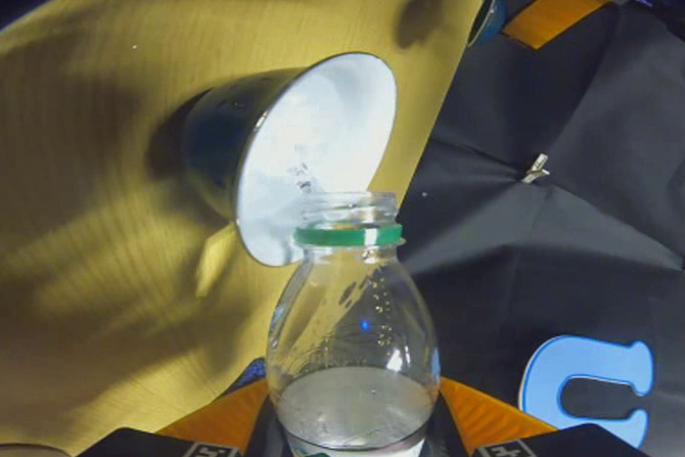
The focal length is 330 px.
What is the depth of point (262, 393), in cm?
12.1
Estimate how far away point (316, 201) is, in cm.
9.9
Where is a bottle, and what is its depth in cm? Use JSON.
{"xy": [354, 343], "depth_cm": 9.7}
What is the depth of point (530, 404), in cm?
40.1
